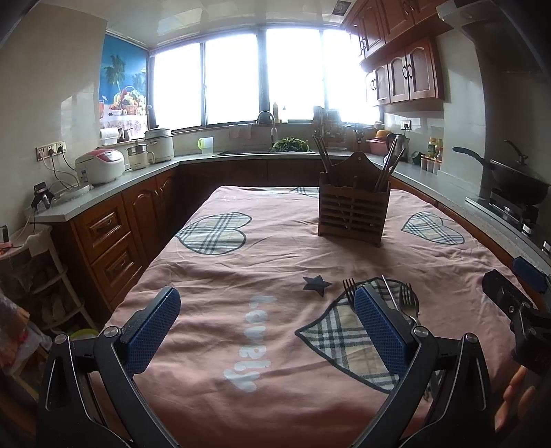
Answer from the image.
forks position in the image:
[406, 300]
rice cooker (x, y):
[100, 165]
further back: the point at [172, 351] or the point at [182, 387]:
The point at [172, 351].
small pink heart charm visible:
No.
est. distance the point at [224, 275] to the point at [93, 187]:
1161 millimeters.
